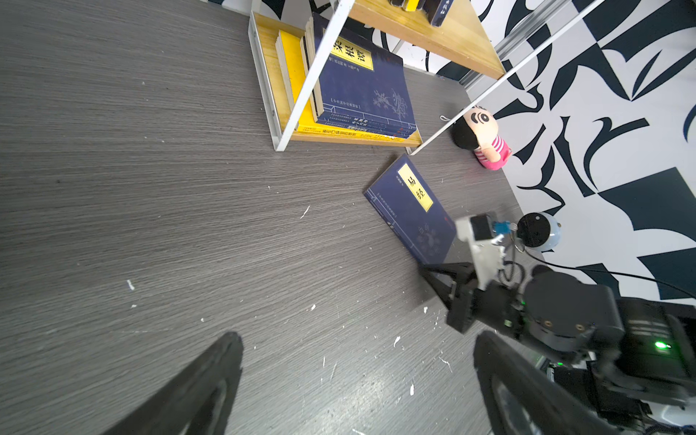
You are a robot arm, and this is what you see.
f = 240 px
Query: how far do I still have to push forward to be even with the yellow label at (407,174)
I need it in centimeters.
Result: Only counting the approach direction, the yellow label at (407,174) is forward of the fingertip plane by 38.3 centimeters.
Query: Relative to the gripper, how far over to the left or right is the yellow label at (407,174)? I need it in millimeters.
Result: The lateral move that lines the hand up with the yellow label at (407,174) is 102 millimeters to the right.
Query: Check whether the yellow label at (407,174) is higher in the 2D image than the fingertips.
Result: Yes.
